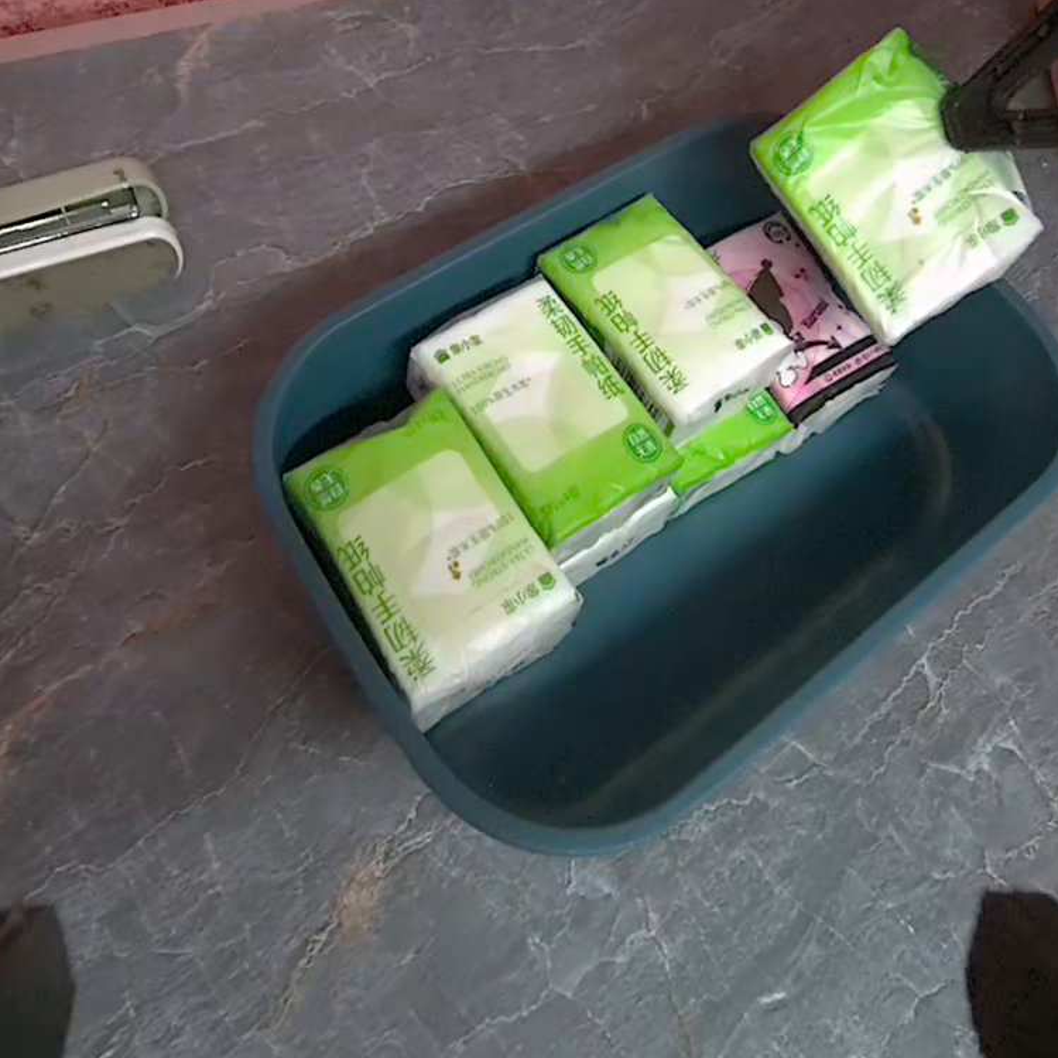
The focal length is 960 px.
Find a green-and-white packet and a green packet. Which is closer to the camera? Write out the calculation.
Green-and-white packet: pixel (677, 322), depth ≈ 30.8 cm
Green packet: pixel (461, 593), depth ≈ 25.4 cm
Depths: 25.4 < 30.8
Closer: green packet
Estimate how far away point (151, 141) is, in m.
0.398
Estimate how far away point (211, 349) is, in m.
0.354
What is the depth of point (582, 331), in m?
0.306
